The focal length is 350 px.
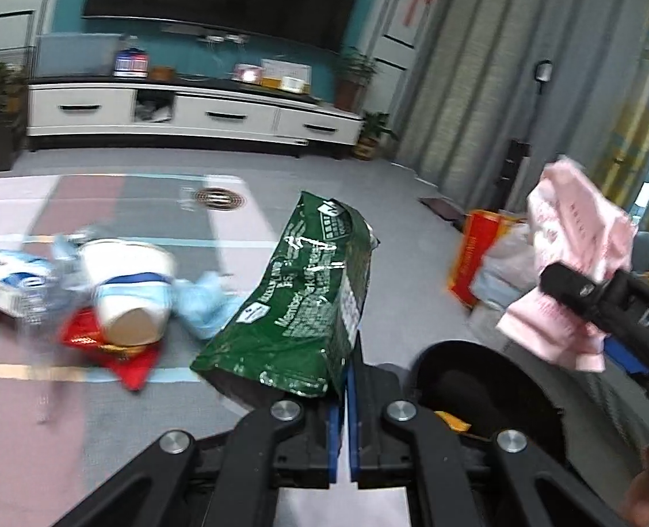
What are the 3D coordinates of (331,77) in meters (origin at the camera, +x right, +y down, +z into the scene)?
(0.036, -1.304, 2.246)

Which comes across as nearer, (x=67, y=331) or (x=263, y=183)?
(x=67, y=331)

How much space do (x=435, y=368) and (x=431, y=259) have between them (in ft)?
3.987

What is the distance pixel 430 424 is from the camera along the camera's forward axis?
2.88 inches

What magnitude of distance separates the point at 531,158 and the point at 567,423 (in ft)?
5.581

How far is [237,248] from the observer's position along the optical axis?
1.532 feet

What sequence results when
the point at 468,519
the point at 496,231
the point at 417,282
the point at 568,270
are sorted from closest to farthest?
the point at 468,519, the point at 568,270, the point at 496,231, the point at 417,282

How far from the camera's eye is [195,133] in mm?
1810

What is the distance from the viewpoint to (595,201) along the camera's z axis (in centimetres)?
16.1

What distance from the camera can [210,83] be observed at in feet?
5.817

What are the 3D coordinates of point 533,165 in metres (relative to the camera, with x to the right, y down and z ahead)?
(1.268, -0.593, 1.817)

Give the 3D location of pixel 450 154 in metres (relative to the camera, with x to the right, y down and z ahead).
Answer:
(0.929, -0.804, 2.405)

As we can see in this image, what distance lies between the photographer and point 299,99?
2018mm

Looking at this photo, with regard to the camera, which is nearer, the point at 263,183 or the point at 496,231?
the point at 496,231

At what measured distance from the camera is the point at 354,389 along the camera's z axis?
93mm

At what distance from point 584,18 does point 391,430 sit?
245.8cm

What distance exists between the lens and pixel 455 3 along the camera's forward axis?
2.076m

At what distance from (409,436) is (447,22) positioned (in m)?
3.020

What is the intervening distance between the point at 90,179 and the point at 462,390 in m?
0.673

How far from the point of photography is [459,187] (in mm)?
2371

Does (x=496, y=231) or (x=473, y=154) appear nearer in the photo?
(x=496, y=231)

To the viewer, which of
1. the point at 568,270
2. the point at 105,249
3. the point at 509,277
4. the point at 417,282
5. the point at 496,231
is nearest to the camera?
the point at 568,270

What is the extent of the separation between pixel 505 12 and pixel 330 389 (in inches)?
107.54
